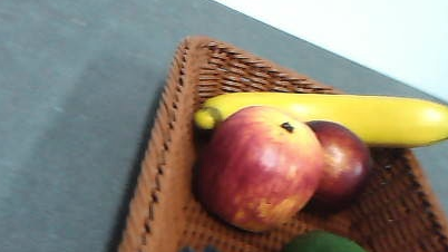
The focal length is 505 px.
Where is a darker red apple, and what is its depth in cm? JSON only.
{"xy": [341, 163], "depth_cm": 32.6}
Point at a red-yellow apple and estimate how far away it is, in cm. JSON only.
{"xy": [259, 167], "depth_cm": 27.6}
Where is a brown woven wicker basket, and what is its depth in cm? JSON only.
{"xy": [158, 197], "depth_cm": 22.3}
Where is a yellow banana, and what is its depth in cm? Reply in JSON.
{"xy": [334, 117], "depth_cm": 37.0}
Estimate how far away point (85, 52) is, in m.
0.43
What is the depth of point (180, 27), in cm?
57.7
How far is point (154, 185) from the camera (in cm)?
22.9
